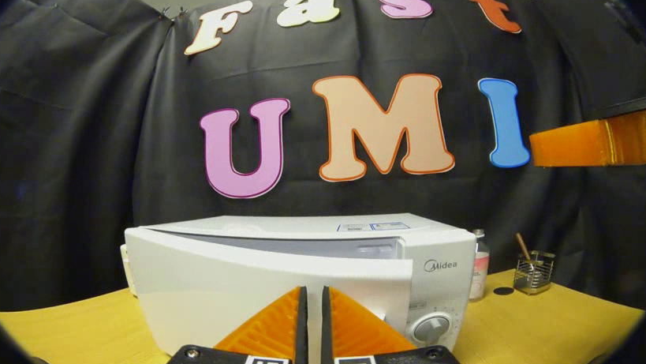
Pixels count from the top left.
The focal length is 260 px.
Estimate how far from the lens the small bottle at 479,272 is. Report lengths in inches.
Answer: Roughly 16.6 inches
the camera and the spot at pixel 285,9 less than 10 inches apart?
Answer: No
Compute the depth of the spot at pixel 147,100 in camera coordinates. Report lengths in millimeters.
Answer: Roughly 760 millimeters
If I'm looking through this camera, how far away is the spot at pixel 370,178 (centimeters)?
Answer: Roughly 58.6 centimeters
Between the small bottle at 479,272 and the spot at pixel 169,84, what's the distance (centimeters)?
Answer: Roughly 115.7 centimeters
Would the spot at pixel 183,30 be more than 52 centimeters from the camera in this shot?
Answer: Yes
